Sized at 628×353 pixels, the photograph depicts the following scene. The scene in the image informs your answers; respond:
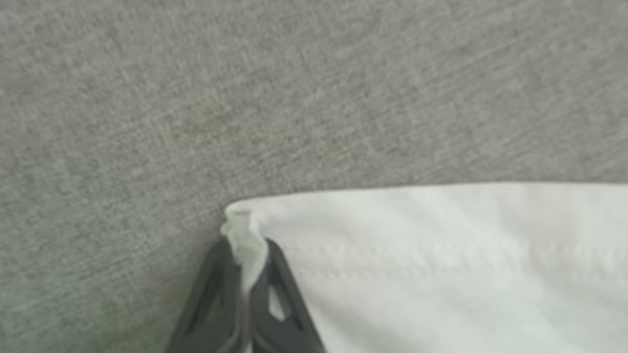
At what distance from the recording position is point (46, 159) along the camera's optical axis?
0.075 metres

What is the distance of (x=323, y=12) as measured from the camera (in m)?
0.091

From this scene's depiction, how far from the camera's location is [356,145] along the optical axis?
9.0 centimetres

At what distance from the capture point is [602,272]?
101mm

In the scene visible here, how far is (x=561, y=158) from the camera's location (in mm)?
98

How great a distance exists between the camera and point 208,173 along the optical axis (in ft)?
0.270

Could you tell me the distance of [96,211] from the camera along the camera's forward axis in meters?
0.077

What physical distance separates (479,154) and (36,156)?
0.074 meters

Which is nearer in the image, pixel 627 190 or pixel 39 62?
pixel 39 62

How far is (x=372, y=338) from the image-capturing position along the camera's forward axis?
90 millimetres

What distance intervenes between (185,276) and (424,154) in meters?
0.045

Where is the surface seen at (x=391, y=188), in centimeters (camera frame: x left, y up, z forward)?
(-1.3, -0.2, 8.9)

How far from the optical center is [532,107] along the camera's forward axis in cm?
9.8

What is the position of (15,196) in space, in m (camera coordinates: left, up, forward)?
(0.046, -0.003, 0.073)

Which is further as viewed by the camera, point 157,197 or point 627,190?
point 627,190

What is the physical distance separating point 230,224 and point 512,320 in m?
0.054

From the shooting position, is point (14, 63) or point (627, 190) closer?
point (14, 63)

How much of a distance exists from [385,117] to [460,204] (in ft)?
0.065

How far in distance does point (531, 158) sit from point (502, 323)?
0.097 ft

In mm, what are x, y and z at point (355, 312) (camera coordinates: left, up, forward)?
(-7, -23, 88)

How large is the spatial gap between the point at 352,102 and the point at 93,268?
5.1cm
